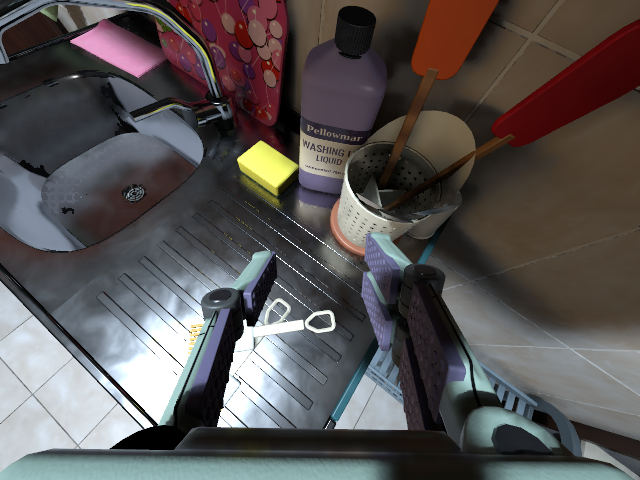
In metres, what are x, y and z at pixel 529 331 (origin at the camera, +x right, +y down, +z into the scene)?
(0.513, 0.224, 0.556)

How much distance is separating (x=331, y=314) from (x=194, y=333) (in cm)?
19.1

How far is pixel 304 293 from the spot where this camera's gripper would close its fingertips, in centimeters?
23.8

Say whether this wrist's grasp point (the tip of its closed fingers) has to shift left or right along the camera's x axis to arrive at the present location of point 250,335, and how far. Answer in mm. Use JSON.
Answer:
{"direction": "left", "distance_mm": 96}

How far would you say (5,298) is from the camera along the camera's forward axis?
1.080 metres

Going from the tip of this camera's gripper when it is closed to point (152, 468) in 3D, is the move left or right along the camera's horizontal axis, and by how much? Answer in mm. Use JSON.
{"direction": "left", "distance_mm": 21}

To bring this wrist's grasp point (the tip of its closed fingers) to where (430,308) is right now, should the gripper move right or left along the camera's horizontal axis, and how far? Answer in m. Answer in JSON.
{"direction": "right", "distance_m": 0.033}

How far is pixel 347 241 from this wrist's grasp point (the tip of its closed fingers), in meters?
0.261

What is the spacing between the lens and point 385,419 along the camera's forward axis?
1056 mm

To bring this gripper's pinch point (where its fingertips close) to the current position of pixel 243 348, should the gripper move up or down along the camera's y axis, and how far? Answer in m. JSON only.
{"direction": "down", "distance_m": 0.124}

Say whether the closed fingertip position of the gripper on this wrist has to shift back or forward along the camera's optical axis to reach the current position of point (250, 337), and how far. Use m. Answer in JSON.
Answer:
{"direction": "forward", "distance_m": 0.182}

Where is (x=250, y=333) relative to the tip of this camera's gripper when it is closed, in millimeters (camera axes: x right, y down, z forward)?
(-96, 108, 185)

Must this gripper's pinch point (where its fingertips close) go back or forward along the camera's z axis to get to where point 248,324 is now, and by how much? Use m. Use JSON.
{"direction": "back", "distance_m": 0.026}

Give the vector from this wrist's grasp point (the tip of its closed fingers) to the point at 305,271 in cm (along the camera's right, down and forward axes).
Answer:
(-2.4, 3.0, 24.0)

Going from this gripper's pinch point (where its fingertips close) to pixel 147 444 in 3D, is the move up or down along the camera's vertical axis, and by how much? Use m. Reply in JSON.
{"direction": "down", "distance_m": 0.016}

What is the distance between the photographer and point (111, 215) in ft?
1.732

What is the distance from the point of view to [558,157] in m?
0.280

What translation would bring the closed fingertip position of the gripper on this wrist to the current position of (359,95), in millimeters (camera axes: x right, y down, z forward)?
(45, -185, 128)

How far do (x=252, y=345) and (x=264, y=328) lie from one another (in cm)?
2.6
